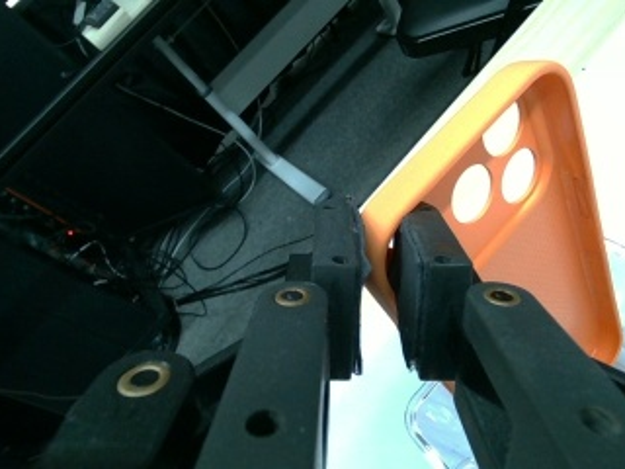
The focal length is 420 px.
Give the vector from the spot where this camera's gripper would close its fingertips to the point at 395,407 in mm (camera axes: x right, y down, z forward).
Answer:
(26, 88, 117)

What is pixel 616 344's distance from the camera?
0.18m

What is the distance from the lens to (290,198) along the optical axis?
4.846 feet

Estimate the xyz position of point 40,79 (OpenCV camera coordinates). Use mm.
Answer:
(-762, -437, 1240)

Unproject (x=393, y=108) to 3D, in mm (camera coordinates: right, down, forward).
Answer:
(278, -430, 1423)

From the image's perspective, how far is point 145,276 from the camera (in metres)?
1.59

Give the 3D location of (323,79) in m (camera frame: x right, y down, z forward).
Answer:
(0.049, -0.659, 1.793)

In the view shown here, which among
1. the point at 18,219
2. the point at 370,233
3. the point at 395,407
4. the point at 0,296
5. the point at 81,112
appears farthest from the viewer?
the point at 18,219

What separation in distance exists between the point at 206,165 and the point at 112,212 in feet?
1.30

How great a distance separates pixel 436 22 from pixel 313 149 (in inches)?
31.20

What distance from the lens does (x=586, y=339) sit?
0.18 metres

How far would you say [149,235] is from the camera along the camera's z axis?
1.74m

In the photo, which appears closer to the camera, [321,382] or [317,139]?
[321,382]

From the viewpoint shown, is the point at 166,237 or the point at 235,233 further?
the point at 166,237

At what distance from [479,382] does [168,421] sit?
5.1 cm

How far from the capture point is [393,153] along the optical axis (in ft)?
4.26

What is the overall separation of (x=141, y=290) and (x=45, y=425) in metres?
0.49

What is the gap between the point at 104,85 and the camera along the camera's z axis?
0.76 meters

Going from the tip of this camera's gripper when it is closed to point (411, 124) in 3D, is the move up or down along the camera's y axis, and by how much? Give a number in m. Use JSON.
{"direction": "up", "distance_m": 0.358}

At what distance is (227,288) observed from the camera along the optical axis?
4.550ft

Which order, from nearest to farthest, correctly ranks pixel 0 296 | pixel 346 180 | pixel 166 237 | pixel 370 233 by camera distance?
pixel 370 233
pixel 0 296
pixel 346 180
pixel 166 237

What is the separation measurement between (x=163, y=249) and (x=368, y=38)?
122.3cm

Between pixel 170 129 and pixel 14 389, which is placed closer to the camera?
pixel 14 389

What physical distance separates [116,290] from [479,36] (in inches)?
50.49

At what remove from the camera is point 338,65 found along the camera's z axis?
1792 millimetres

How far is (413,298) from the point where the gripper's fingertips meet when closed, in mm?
25

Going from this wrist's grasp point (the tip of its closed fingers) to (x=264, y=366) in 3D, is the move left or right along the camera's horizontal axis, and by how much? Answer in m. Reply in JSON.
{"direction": "left", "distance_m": 0.026}
